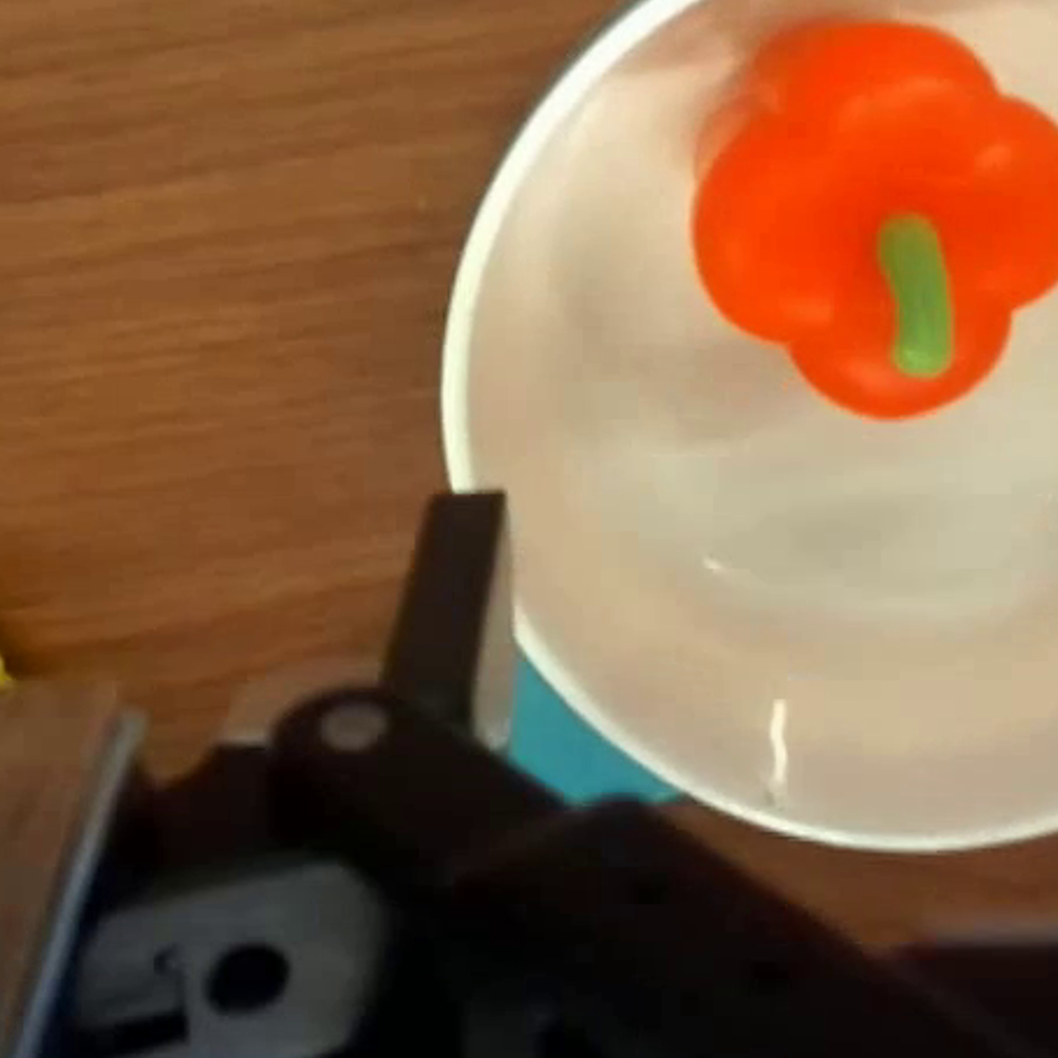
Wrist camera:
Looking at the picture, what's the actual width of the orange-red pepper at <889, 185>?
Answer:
around 5.0 cm
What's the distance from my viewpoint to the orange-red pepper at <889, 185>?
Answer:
around 22.6 cm
